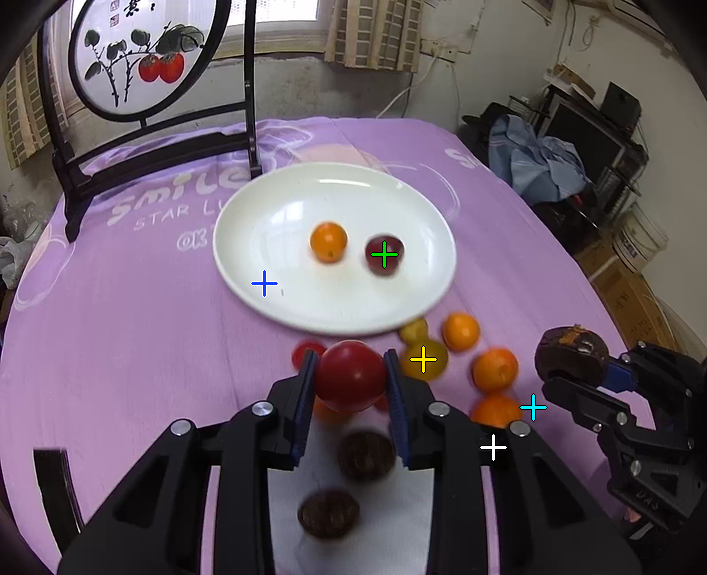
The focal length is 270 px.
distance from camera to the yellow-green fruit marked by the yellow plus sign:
0.202 metres
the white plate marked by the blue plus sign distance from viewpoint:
0.248 metres
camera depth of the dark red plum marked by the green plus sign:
0.252 metres
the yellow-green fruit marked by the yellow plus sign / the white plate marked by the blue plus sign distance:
0.158 metres
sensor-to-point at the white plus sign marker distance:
0.064 metres
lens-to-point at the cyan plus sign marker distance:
0.208 metres
